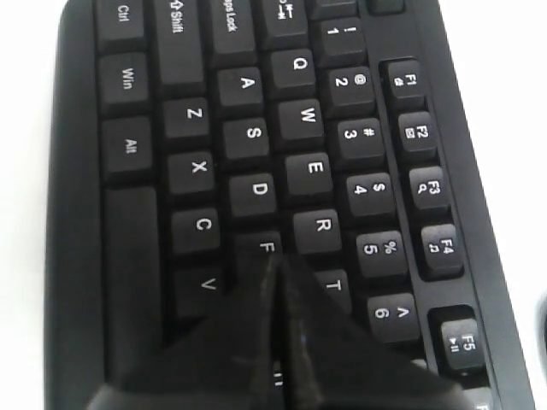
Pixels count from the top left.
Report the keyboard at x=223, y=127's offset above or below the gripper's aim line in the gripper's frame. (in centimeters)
4.3 cm up
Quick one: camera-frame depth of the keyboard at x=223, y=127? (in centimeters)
14.0 cm
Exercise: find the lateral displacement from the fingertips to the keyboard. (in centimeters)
1.8 cm to the left
